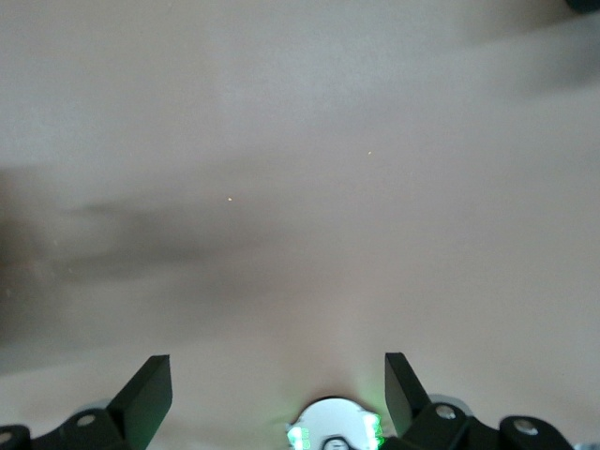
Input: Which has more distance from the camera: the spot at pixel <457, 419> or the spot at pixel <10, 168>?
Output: spot at pixel <10, 168>
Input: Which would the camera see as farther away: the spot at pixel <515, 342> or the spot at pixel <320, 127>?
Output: spot at pixel <515, 342>
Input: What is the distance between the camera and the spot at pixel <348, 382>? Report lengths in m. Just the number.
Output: 0.755
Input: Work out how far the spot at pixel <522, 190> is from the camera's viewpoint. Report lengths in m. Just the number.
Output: 0.644
